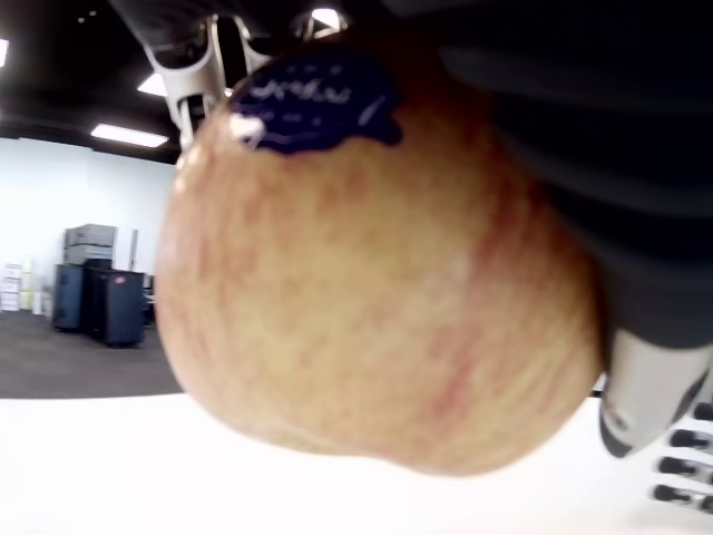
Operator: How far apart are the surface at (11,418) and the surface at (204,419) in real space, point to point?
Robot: Approximately 24.8cm.
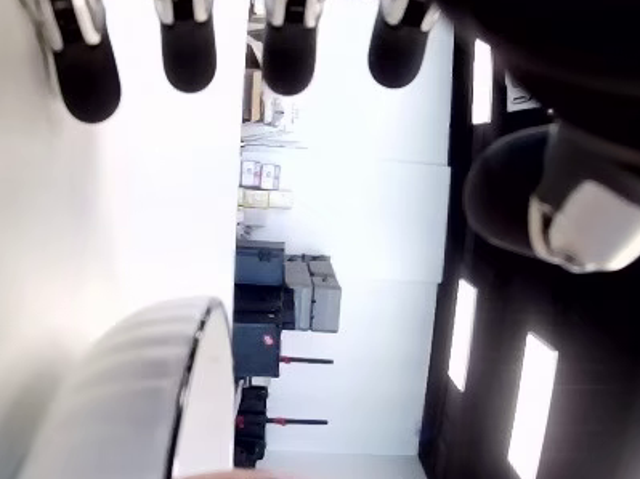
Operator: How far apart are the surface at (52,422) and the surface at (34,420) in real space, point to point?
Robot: Approximately 3.5cm.
